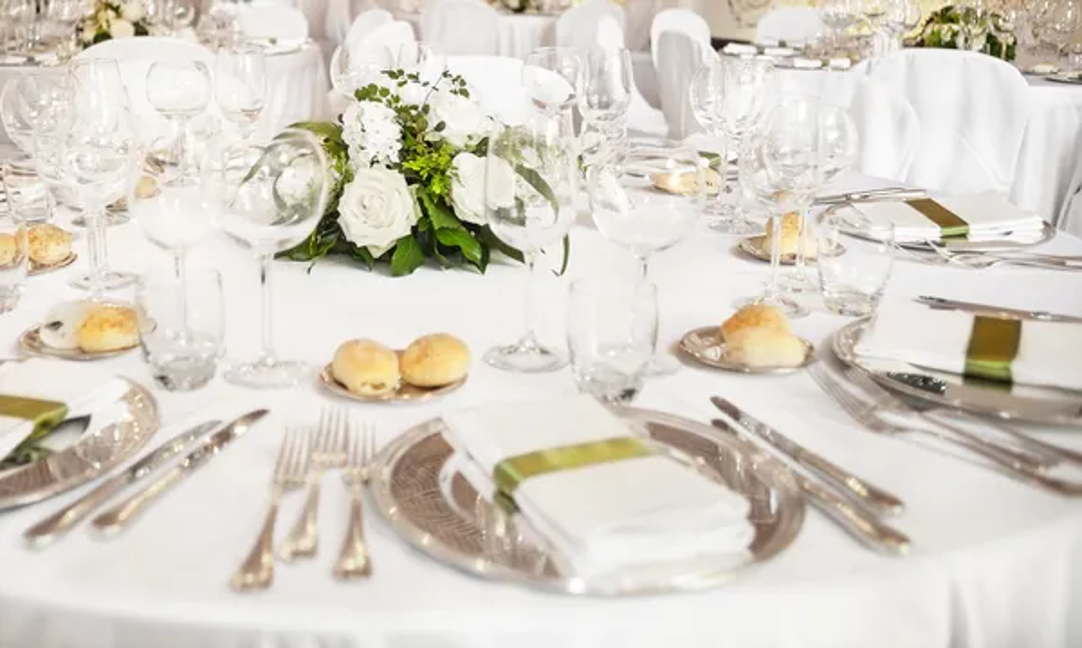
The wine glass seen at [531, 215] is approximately 0.08m in width.
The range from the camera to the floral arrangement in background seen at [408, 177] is 1.92m.
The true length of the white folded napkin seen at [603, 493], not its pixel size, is 0.23m.
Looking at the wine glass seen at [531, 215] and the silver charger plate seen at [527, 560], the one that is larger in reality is the silver charger plate.
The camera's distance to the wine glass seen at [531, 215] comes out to 1.64m.
